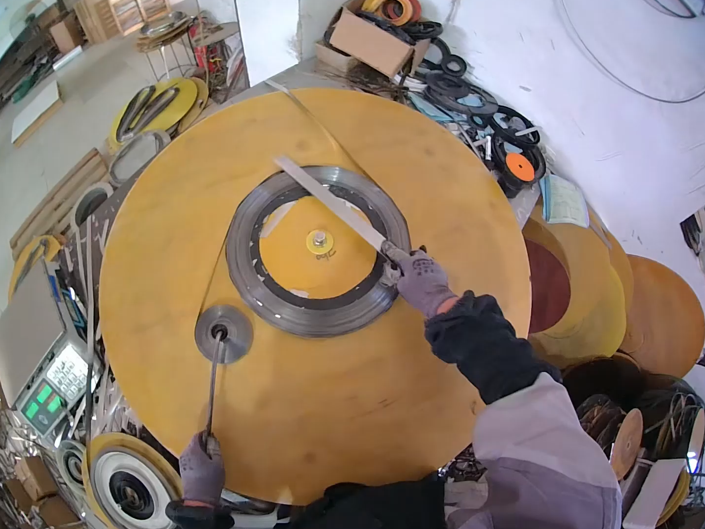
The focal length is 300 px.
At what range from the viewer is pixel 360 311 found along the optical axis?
542mm

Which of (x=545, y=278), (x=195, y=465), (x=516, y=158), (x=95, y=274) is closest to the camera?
(x=195, y=465)

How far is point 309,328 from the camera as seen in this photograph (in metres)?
0.516

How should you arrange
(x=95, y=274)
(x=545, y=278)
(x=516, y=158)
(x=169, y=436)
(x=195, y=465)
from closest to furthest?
(x=195, y=465) → (x=169, y=436) → (x=95, y=274) → (x=516, y=158) → (x=545, y=278)

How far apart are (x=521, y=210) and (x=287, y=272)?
0.665 m

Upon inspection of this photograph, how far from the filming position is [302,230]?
1.888ft

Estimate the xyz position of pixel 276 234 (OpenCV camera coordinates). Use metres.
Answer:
(-0.145, -0.058, 0.569)

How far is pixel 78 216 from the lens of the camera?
1095 millimetres

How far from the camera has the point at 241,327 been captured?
0.493 m

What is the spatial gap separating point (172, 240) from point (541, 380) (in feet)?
2.234

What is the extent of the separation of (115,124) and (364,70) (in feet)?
6.308

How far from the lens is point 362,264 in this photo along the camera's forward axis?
0.564 m

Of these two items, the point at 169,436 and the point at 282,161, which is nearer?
the point at 169,436

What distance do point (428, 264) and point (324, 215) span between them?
0.757ft

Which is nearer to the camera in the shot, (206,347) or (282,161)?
(206,347)

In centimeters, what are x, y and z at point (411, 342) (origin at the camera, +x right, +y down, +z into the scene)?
(11.1, 14.3, 54.3)

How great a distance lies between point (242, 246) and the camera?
0.547m

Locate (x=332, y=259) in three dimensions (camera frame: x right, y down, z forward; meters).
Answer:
(-0.038, -0.009, 0.562)

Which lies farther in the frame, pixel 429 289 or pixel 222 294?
pixel 222 294

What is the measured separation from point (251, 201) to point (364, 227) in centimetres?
23.4

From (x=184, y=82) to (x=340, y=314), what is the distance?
7.243 ft

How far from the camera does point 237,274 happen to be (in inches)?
20.67

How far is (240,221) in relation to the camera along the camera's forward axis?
56.5cm
